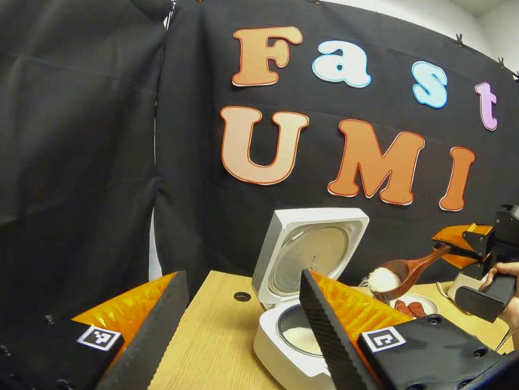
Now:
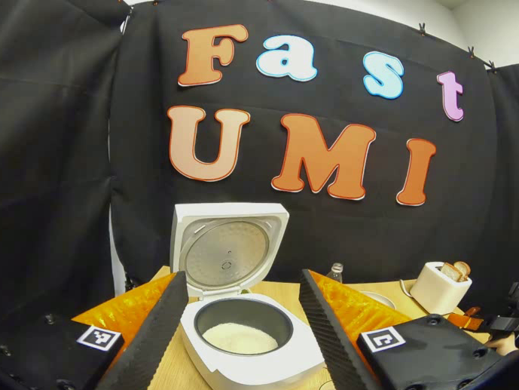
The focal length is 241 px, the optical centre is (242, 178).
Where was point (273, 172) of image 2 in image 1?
[330, 176]
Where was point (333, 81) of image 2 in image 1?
[385, 89]
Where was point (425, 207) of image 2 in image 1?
[463, 212]
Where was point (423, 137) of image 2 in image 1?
[464, 146]
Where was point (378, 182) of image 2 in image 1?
[425, 188]
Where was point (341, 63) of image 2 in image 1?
[392, 71]
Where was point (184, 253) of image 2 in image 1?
[279, 259]
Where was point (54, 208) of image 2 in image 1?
[98, 210]
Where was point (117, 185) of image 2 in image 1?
[161, 186]
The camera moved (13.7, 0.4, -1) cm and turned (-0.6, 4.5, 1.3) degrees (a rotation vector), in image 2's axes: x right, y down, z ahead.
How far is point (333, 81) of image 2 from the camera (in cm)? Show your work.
In image 1: (385, 89)
Lens distortion: too large to triangulate
Estimated depth ≈ 78.9 cm
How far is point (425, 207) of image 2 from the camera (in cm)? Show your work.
In image 1: (463, 212)
Lens distortion: too large to triangulate
Estimated depth ≈ 79.3 cm
